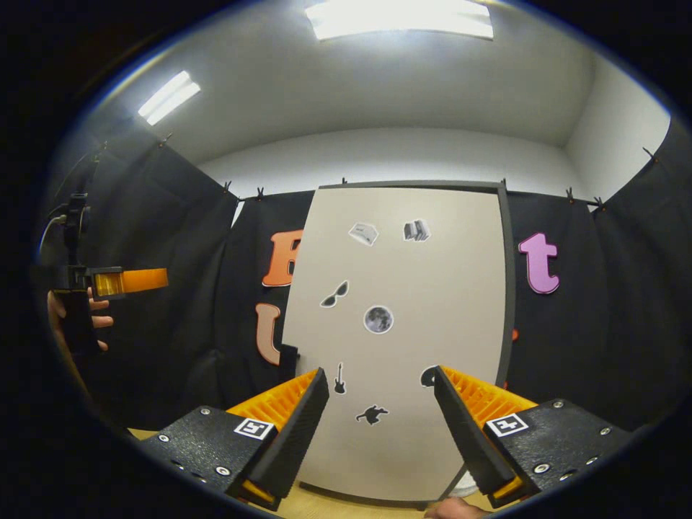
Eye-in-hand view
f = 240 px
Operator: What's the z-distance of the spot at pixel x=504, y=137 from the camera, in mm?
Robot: It's roughly 1460 millimeters from the lens.
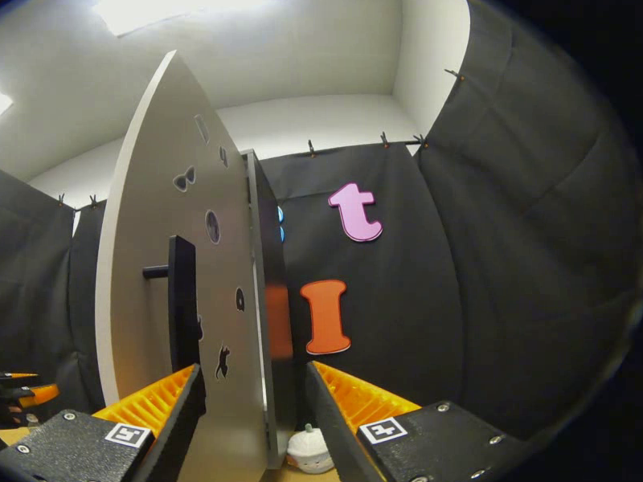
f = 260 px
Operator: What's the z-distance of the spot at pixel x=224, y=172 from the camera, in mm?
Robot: It's roughly 403 millimeters from the lens.
